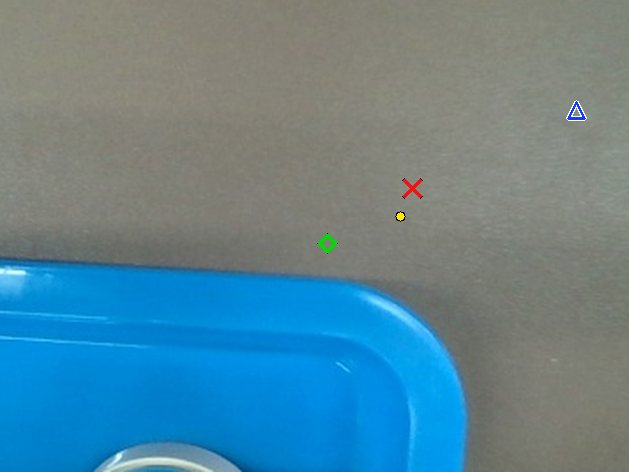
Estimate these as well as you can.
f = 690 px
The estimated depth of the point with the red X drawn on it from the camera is 19.9 cm.
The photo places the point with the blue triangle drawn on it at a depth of 19.9 cm.
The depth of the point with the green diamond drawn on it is 19.8 cm.
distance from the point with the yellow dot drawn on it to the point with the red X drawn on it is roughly 0.9 cm
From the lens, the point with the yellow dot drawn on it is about 19.9 cm away.
